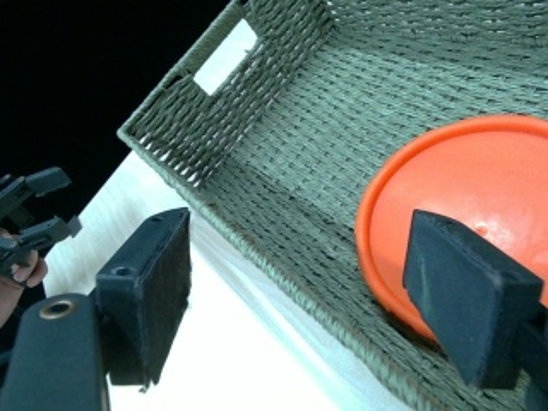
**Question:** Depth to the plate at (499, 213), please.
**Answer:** The plate at (499, 213) sits about 21.9 centimeters away.

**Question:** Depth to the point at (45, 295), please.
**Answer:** It's 52.1 centimeters away.

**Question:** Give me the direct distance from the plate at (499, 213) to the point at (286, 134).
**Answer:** About 21.8 centimeters apart.

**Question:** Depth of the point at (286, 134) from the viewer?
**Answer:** Maybe 38.6 centimeters.

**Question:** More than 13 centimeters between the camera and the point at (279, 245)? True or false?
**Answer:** true

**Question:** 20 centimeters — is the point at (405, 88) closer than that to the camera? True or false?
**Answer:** false

